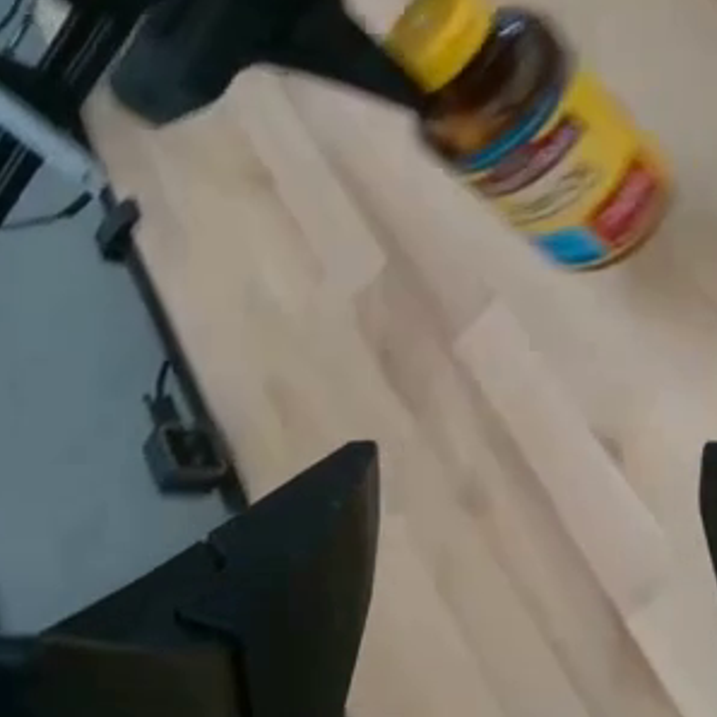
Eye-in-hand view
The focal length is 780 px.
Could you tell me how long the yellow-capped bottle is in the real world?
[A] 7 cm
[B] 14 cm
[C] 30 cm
[B] 14 cm
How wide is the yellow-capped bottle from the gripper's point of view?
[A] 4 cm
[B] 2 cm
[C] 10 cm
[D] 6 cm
[D] 6 cm
